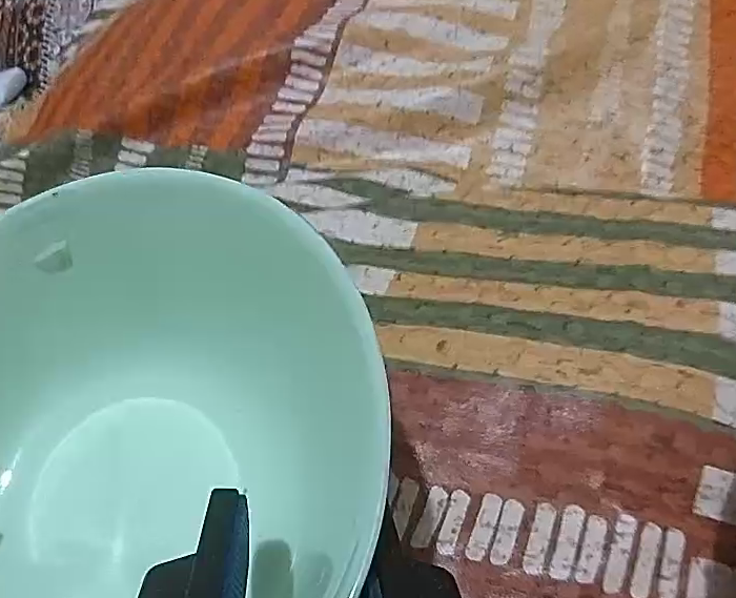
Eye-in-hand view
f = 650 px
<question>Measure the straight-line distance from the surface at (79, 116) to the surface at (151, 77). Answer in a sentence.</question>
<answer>The distance of the surface at (79, 116) from the surface at (151, 77) is about 4.6 cm.</answer>
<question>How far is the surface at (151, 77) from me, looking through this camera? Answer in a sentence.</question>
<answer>Looking through the camera, the surface at (151, 77) is about 30.9 cm away.</answer>
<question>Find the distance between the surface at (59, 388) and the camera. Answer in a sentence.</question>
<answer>The photo places the surface at (59, 388) at a depth of 16.4 cm.</answer>
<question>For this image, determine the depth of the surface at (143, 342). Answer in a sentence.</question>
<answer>Relative to the camera, the surface at (143, 342) sits at a depth of 16.4 cm.</answer>
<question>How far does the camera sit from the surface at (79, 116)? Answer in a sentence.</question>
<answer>The distance between the lens and the surface at (79, 116) is 31.4 cm.</answer>
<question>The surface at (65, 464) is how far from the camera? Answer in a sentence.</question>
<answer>Seen from the camera, the surface at (65, 464) lies at a depth of 15.8 cm.</answer>
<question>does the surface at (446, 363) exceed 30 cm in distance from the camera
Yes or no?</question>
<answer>no</answer>
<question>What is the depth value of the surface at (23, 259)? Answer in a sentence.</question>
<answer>From where the picture was taken, the surface at (23, 259) is about 15.7 cm away.</answer>
